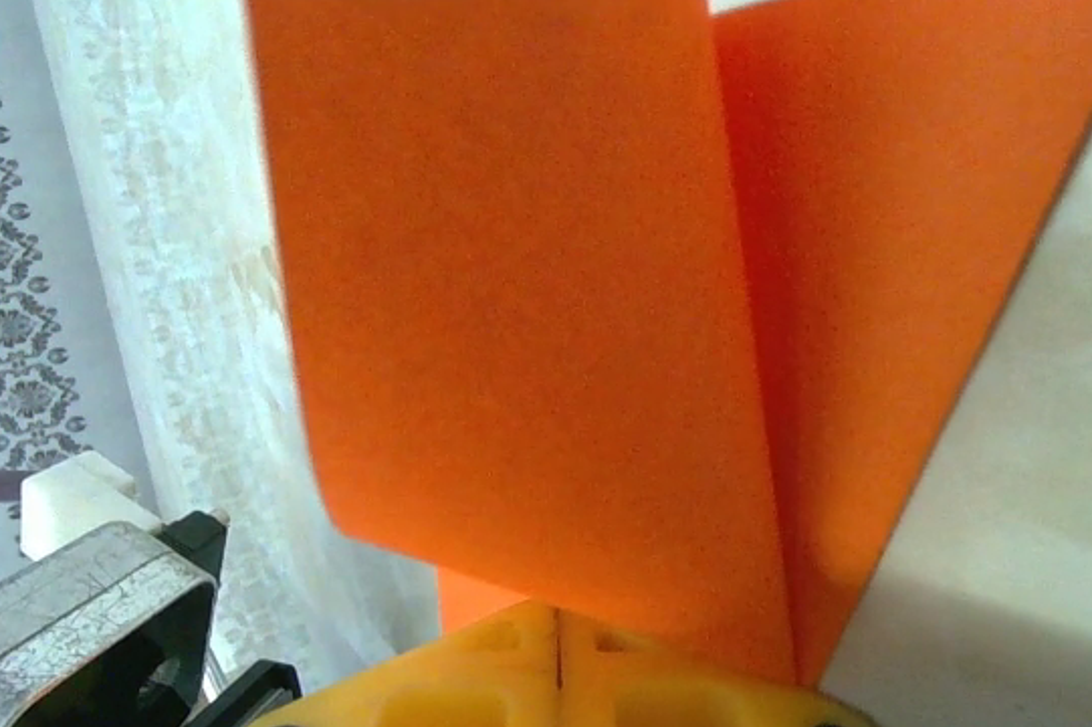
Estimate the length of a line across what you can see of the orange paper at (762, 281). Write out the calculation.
Physical span ≈ 5.5 cm
Edge pixels: (727, 15), (816, 677)
Span in pixels = √((816 - 727)² + (677 - 15)²) = 668 px
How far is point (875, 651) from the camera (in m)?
0.063
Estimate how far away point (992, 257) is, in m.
0.047
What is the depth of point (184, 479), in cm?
44.8
